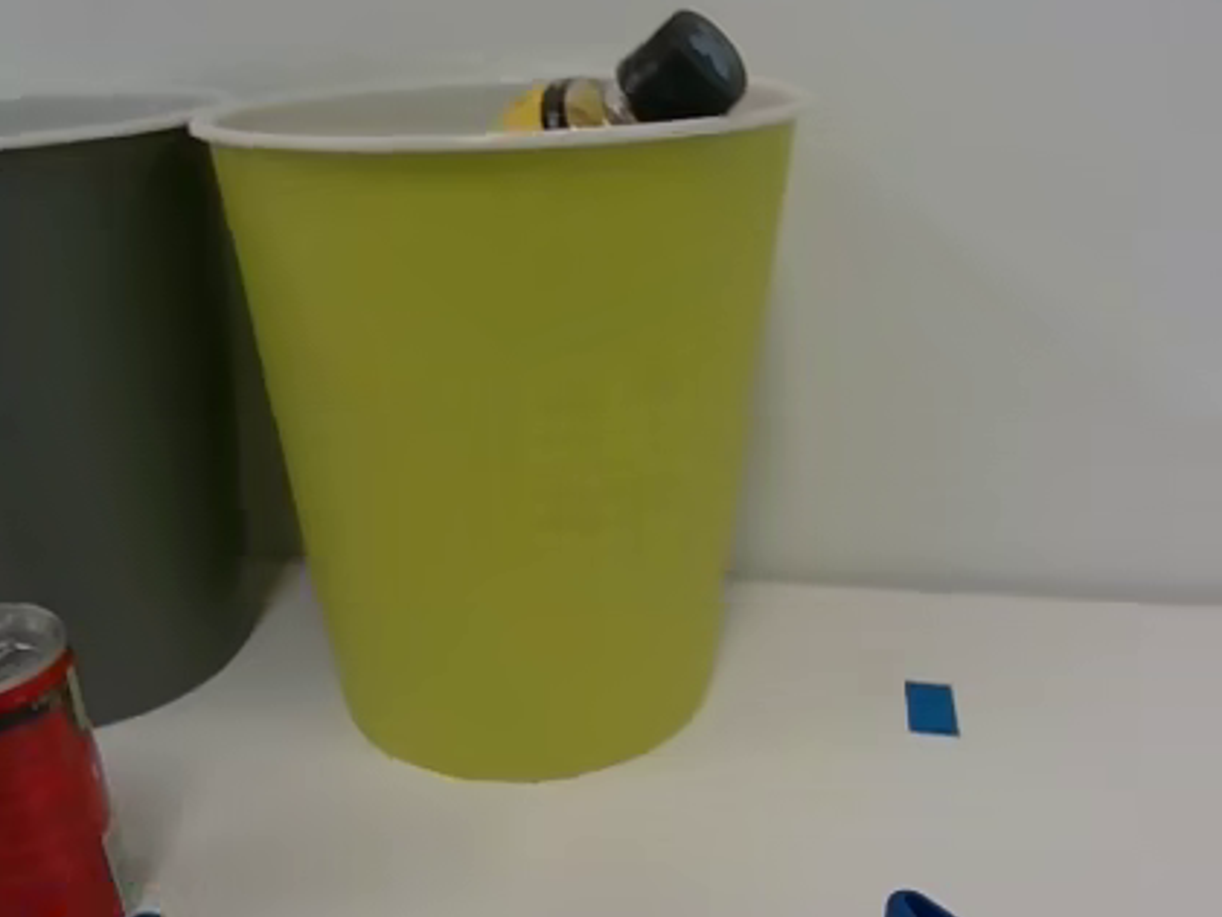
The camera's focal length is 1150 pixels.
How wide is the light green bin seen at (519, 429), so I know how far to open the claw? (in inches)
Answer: Just about 6.6 inches.
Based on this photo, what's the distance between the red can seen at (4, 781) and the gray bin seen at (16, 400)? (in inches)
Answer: Estimated: 5.7 inches.
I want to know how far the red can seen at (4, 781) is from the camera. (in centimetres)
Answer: Roughly 31.8 centimetres.
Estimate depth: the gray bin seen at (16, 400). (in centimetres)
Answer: It's 39.2 centimetres away.
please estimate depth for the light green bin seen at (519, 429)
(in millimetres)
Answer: 352 millimetres, roughly.
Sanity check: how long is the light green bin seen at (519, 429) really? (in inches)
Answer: My estimate is 11.0 inches.
